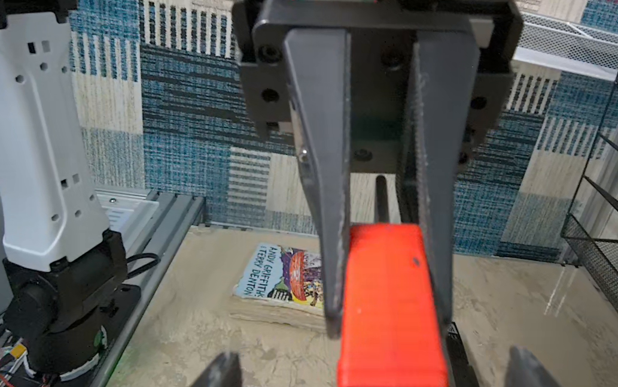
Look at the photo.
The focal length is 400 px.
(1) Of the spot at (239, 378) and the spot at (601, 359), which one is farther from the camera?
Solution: It would be the spot at (601, 359).
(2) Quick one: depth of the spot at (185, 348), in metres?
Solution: Approximately 0.518 metres.
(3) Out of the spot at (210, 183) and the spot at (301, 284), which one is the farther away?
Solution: The more distant is the spot at (210, 183).
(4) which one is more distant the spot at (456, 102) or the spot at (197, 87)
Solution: The spot at (197, 87).
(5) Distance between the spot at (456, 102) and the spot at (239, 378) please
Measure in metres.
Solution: It comes to 0.089 metres.
